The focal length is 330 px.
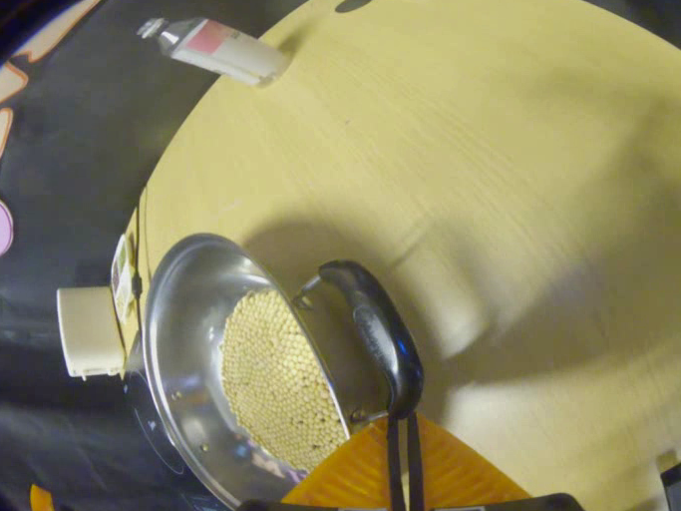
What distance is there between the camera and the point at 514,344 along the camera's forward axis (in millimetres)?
152

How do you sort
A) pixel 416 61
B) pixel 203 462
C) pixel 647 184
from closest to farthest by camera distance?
pixel 647 184 → pixel 416 61 → pixel 203 462

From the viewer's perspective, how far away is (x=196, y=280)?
0.26 m

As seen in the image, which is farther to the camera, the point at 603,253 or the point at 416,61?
the point at 416,61

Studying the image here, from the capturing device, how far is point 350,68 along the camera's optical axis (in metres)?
0.26

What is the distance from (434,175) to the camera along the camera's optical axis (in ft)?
0.65

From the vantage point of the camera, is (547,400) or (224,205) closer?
(547,400)

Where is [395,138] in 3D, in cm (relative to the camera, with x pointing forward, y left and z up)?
(21.9, -3.6, 9.8)

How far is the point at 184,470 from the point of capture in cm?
35.6

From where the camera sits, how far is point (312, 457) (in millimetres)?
232

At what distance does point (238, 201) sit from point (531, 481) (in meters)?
0.38

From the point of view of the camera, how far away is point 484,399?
15.8 centimetres

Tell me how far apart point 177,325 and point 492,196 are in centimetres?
29.2

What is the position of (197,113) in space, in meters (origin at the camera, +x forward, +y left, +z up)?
(0.459, 0.251, 0.277)

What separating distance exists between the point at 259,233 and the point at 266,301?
75 millimetres

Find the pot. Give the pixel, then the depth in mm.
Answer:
[223, 362], 300 mm

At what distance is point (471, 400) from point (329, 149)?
0.24m

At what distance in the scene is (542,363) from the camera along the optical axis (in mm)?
141
